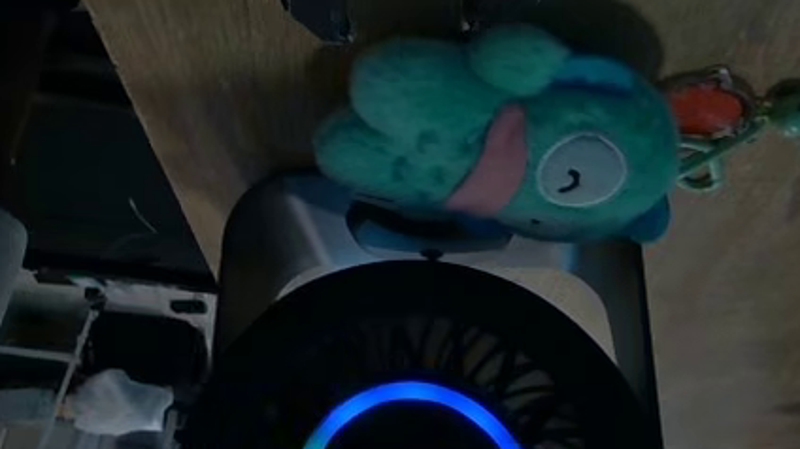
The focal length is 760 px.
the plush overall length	3.6 inches.
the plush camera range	7.8 inches.
